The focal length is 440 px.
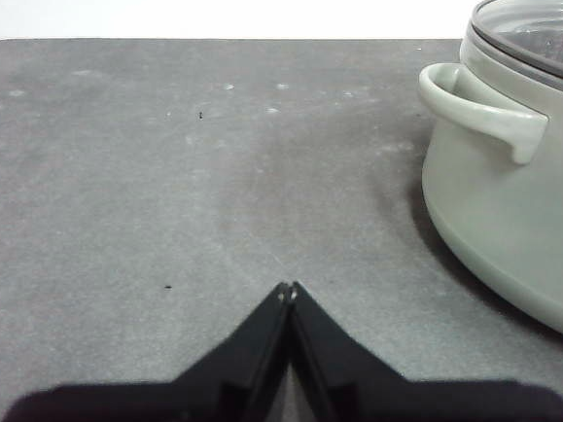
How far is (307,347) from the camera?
0.297ft

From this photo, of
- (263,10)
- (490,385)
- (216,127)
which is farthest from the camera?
(263,10)

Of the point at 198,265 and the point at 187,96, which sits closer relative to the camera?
the point at 198,265

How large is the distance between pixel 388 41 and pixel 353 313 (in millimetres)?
569

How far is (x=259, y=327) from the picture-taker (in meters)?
0.100

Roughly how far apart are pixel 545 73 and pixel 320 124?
275 millimetres

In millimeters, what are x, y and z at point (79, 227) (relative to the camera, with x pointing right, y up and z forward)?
(-140, -11, 311)

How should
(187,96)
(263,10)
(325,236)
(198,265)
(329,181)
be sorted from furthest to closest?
(263,10)
(187,96)
(329,181)
(325,236)
(198,265)

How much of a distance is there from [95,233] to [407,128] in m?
0.309

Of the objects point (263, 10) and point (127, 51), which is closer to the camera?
point (127, 51)

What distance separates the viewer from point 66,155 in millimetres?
392

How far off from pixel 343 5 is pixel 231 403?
0.720 metres

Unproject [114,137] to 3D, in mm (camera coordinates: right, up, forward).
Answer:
(-157, 69, 420)

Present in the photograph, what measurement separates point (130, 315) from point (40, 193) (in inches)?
6.15

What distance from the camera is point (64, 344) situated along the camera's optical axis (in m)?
0.233

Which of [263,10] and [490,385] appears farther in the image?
[263,10]

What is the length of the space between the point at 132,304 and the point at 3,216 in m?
0.140

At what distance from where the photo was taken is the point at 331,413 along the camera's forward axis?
0.235 feet

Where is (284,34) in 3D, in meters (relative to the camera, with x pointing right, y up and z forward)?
(0.005, 0.283, 0.706)

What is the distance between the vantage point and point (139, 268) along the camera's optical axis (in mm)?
278

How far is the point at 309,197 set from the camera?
1.133ft

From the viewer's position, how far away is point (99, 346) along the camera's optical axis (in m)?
0.232

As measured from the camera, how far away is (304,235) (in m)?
0.308
